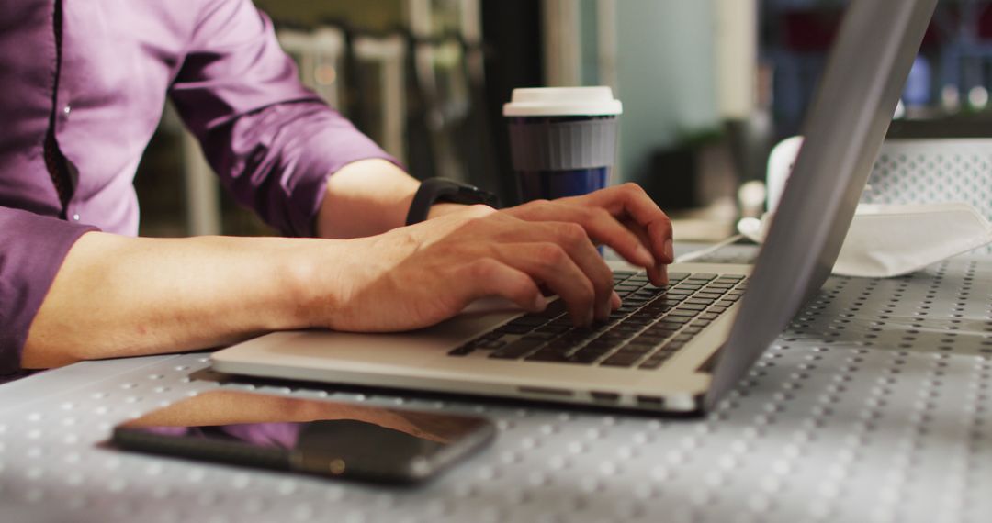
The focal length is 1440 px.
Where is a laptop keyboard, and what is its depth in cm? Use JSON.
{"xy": [624, 327], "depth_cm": 72.9}
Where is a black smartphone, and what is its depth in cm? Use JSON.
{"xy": [309, 437], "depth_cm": 60.9}
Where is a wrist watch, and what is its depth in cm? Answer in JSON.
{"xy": [445, 195], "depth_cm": 95.6}
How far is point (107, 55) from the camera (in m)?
1.031
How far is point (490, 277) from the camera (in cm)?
71.4
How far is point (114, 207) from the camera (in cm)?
106.8
